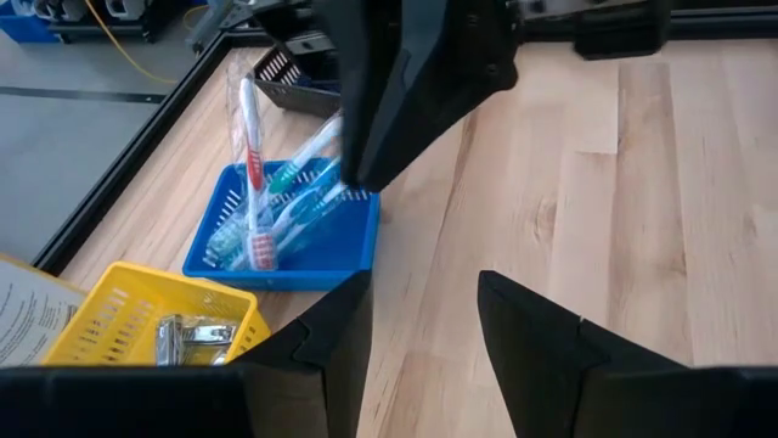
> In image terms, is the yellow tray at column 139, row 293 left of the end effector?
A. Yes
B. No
A
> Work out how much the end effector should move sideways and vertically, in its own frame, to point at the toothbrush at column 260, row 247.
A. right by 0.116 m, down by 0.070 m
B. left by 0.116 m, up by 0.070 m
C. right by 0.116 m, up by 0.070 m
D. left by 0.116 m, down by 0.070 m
D
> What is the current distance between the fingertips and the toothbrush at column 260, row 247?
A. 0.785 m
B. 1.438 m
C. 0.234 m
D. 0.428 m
C
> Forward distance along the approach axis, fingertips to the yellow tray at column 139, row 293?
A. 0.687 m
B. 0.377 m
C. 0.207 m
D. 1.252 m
C
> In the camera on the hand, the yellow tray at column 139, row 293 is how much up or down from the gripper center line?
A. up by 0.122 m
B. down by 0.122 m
B
